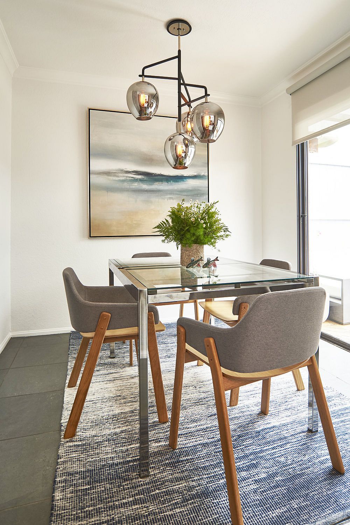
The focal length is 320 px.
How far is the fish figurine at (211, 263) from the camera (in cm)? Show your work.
Endpoints: (202, 266), (216, 265)
Physical size ≈ 8.9 cm
Size in pixels = √((216 − 202)² + (266 − 265)²) = 14 px
Distance = focal length × physical size ÷ size in pixels = 320 × 8.9 ÷ 14 = 203.4 cm
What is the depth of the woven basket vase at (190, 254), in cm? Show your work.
Endpoints: (180, 255), (204, 255)
Physical size ≈ 15.4 cm
Size in pixels = 204 − 180 = 24 px
Distance = focal length × physical size ÷ size in pixels = 320 × 15.4 ÷ 24 = 205.3 cm
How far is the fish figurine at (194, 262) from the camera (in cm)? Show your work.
Endpoints: (186, 268), (202, 257)
Physical size ≈ 12.0 cm
Size in pixels = √((202 − 186)² + (268 − 257)²) = 19 px
Distance = focal length × physical size ÷ size in pixels = 320 × 12.0 ÷ 19 = 202.1 cm
